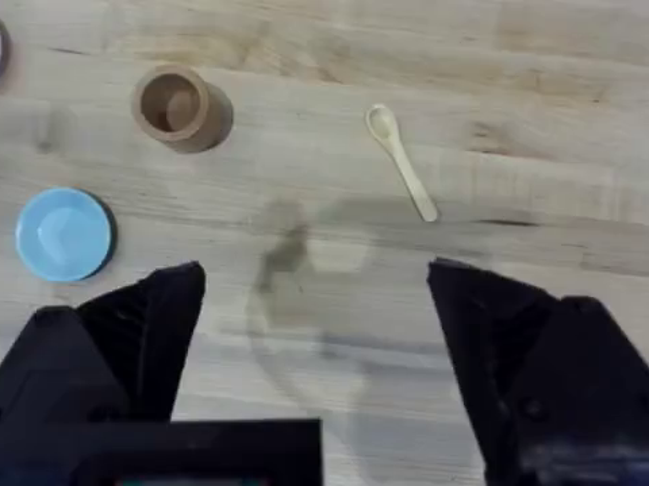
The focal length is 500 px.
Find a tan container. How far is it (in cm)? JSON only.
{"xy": [175, 104], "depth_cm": 40.9}
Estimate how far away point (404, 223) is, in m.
0.429
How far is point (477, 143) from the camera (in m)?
0.430
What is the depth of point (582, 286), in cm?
43.4
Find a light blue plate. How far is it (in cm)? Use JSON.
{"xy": [64, 232], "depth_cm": 41.8}
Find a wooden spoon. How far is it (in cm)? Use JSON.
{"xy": [400, 161], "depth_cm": 42.4}
